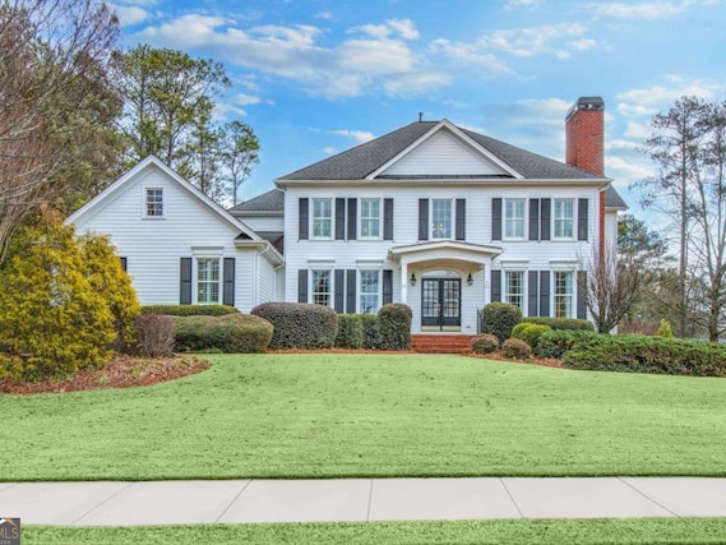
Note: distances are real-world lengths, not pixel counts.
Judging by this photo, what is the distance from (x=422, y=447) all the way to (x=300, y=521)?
7.61 ft

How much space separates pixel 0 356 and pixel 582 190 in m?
19.0

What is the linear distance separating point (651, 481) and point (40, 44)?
11626 millimetres

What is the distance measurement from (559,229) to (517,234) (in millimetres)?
1512

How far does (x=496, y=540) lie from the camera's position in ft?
12.4

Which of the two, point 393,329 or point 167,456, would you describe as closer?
point 167,456

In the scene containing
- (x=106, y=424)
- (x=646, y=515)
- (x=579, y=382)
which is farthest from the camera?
(x=579, y=382)

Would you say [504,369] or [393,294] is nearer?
[504,369]

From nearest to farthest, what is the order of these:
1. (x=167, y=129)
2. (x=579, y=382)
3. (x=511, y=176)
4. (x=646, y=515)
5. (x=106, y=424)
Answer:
(x=646, y=515), (x=106, y=424), (x=579, y=382), (x=511, y=176), (x=167, y=129)

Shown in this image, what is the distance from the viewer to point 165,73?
1272 inches

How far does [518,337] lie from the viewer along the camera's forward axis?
18.2 m

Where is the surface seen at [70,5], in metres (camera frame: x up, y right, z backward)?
(4.53, -4.96, -9.98)

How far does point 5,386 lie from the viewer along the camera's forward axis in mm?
10372

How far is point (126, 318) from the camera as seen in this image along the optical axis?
12.8 metres

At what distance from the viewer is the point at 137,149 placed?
32.3 m

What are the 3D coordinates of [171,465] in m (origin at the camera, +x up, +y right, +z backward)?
(-1.82, -1.81, -5.57)

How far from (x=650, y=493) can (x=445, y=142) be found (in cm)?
1873

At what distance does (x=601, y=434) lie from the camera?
686cm

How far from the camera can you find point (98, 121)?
12.7 metres

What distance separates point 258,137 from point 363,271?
59.7 feet

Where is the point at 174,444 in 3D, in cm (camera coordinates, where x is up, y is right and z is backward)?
(-186, -204, -637)

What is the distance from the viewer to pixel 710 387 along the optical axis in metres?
11.0

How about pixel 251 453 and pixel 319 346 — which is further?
pixel 319 346
